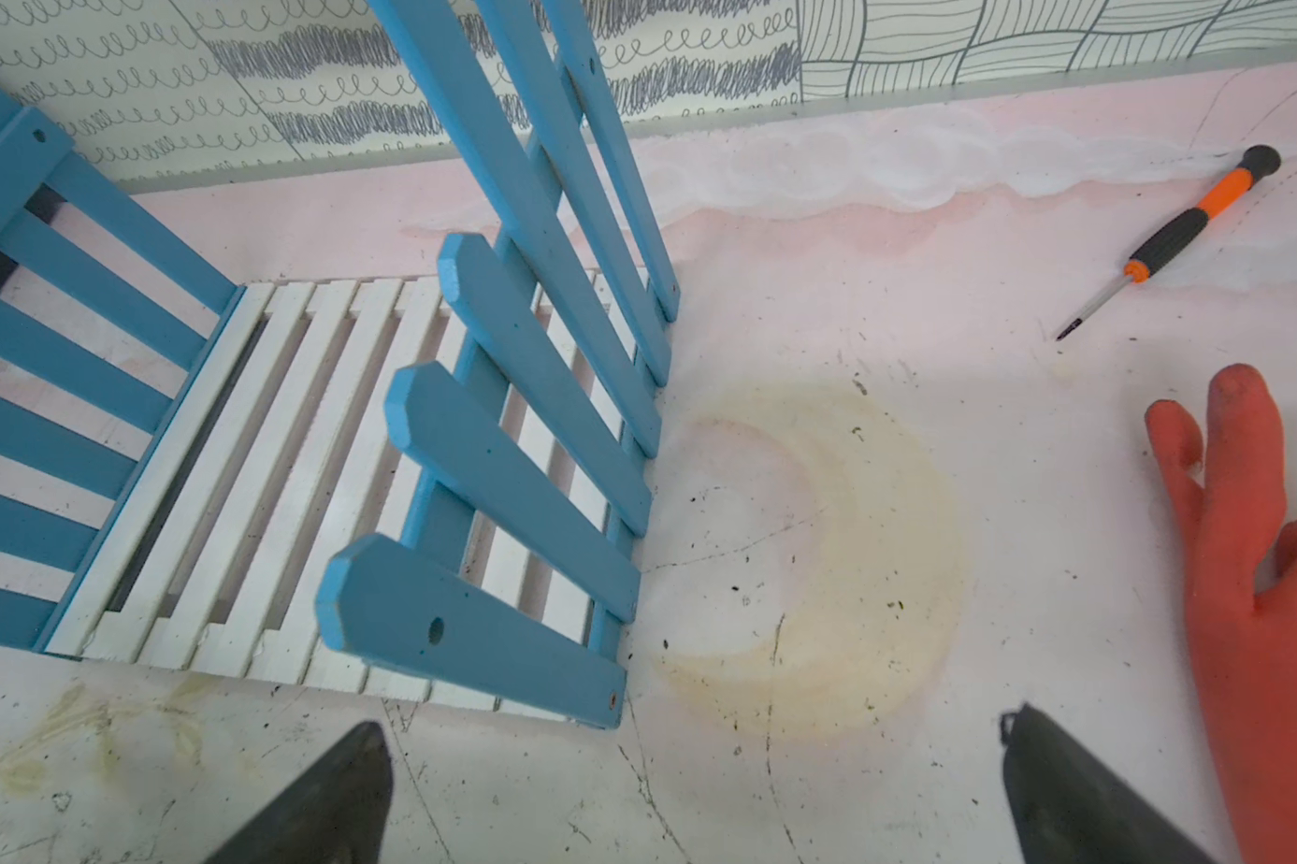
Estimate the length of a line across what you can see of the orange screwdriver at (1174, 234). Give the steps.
Real size: about 13.9 cm
Edges: (1055, 337), (1274, 149)
Apparent size = sqrt((1274 - 1055)^2 + (337 - 149)^2) = 289 px
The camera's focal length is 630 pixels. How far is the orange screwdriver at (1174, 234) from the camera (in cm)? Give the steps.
Depth = focal length * real size / apparent size = 630 * 13.9 / 289 = 30.3 cm
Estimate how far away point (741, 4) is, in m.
0.380
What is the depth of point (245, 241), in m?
0.456
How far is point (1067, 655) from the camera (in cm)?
23.4
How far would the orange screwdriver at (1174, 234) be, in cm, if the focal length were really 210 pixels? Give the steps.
Depth = focal length * real size / apparent size = 210 * 13.9 / 289 = 10.1 cm
